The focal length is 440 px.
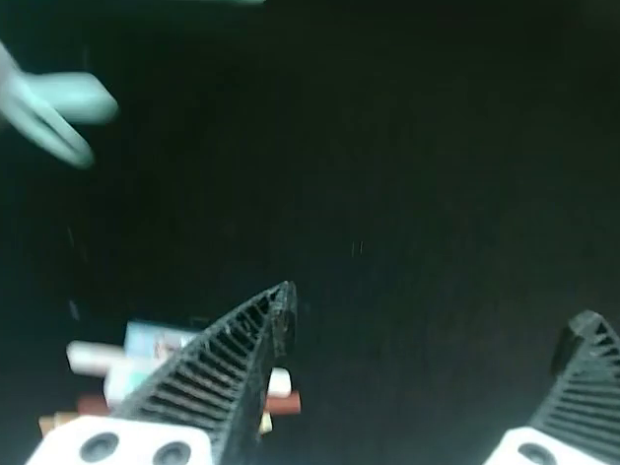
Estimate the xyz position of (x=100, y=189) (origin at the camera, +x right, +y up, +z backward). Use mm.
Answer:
(-143, 29, -308)

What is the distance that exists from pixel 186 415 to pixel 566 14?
1.296 ft

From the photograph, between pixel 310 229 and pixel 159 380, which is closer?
pixel 159 380

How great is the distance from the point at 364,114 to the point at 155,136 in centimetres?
14.8

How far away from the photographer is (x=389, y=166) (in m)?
0.32

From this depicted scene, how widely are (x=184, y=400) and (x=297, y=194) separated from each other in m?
0.23

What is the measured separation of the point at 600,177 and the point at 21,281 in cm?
41.1

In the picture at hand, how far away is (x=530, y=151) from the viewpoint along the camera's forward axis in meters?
0.32

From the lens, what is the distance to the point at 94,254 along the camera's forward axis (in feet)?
0.99

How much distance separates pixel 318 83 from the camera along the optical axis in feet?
1.06

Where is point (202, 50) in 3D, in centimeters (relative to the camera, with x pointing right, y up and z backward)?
(-7.7, 13.1, -32.4)

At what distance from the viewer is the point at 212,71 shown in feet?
1.06

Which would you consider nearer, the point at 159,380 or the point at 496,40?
the point at 159,380

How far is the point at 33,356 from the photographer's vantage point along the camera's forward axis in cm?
29.2

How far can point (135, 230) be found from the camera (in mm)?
305

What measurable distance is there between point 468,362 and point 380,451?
8.4cm

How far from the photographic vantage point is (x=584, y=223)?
1.043 feet

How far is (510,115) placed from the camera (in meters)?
0.33

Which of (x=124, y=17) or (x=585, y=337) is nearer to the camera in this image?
(x=585, y=337)

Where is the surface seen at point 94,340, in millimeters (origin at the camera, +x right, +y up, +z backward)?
(-141, -71, -295)

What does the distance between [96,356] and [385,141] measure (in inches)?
9.63
